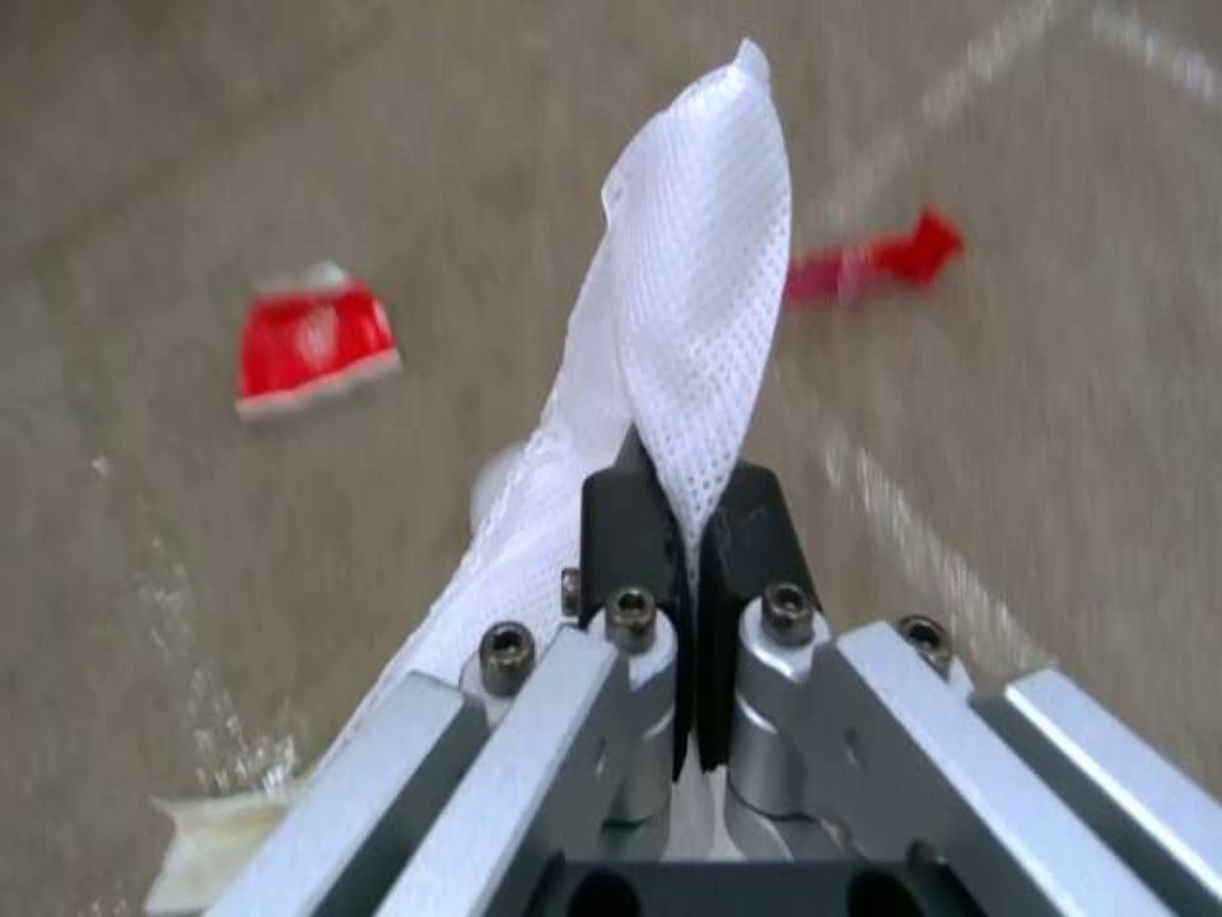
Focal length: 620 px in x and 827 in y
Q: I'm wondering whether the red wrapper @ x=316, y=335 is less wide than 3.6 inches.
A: No.
